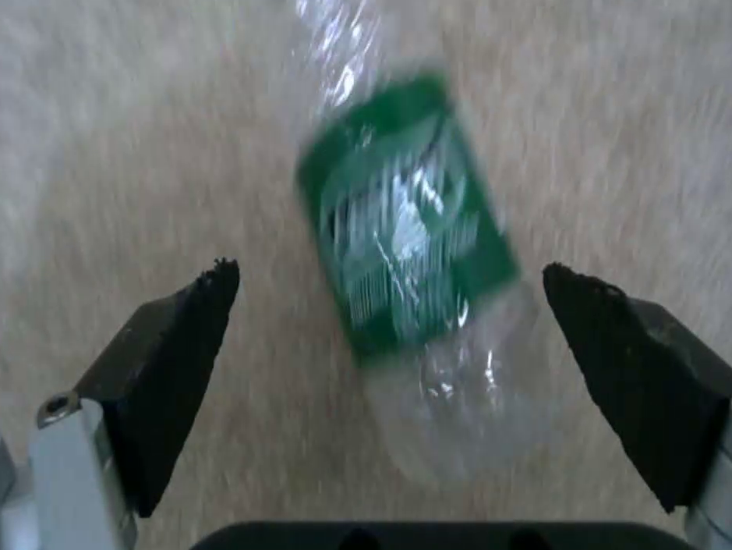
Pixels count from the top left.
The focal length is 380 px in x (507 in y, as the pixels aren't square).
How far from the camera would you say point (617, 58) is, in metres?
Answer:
Approximately 0.186 metres
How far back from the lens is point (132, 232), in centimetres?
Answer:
Approximately 14.4 centimetres
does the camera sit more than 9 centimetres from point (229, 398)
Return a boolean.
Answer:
True
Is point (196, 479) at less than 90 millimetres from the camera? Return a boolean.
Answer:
False
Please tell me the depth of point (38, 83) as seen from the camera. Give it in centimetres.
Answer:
Approximately 14.7 centimetres
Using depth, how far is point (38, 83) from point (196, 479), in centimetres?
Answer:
Approximately 13.1 centimetres
